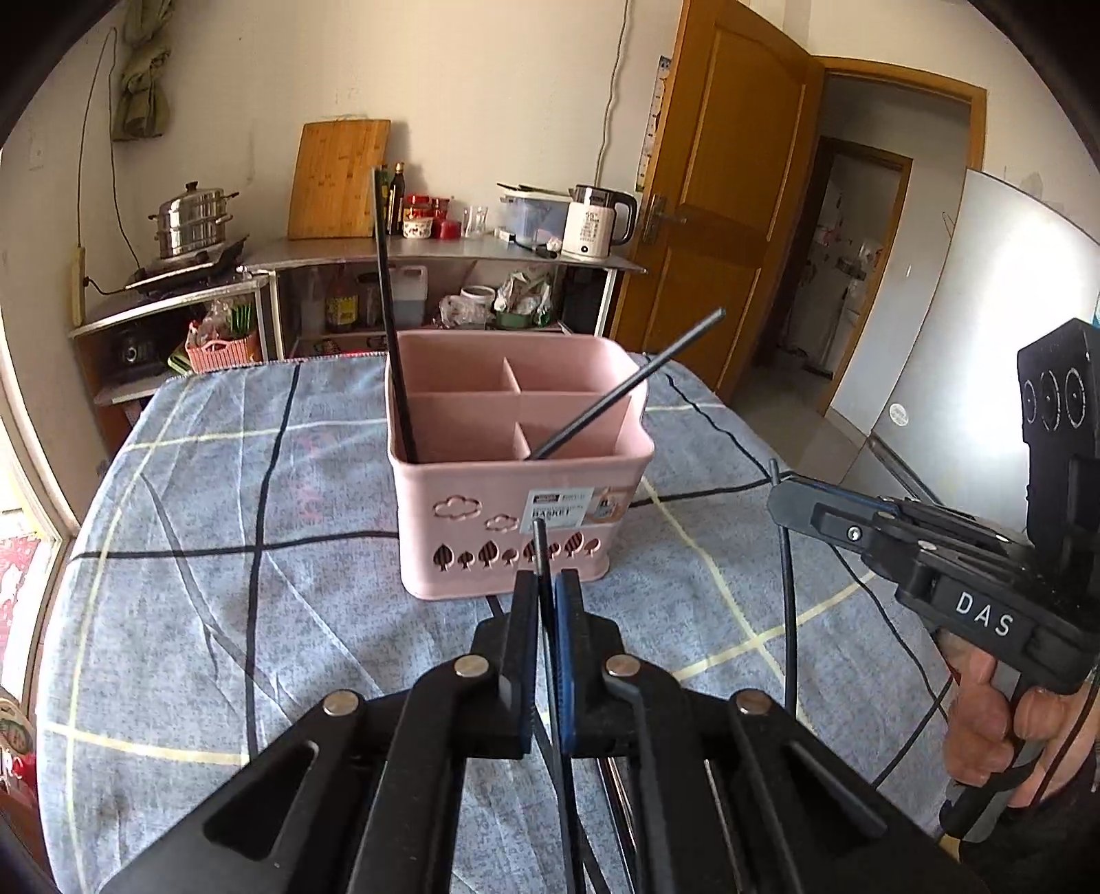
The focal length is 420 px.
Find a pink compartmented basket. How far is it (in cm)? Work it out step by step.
Position in the image: (516, 482)
Edges: (390, 466), (653, 458)
Span in pixels = √((653 − 390)² + (466 − 458)²) = 263 px
Physical span ≈ 13.9 cm
Depth = focal length × physical span ÷ span in pixels = 420 × 13.9 ÷ 263 = 22.2 cm
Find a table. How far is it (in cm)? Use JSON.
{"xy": [207, 551], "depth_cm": 23.6}
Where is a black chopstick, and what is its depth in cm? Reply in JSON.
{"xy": [542, 547], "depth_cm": 13.8}
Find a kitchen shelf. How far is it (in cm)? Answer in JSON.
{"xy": [441, 252], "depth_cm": 103.2}
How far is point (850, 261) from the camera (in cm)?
271.1
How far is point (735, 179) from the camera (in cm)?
116.8
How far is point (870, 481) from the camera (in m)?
0.83
